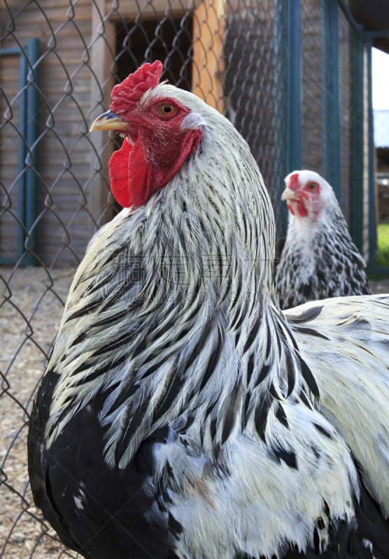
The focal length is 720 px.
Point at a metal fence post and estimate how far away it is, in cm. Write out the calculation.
Location: (371, 158)
Endpoints: (369, 38), (373, 265)
Apparent span = √((373 - 369)² + (265 - 38)²) = 227 px
Actual span ≈ 150.0 cm
Distance from the camera = focal length · actual span / apparent span = 720 · 150.0 / 227 = 475.8 cm
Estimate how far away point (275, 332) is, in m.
1.357
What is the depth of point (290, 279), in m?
2.216
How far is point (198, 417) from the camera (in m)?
1.281
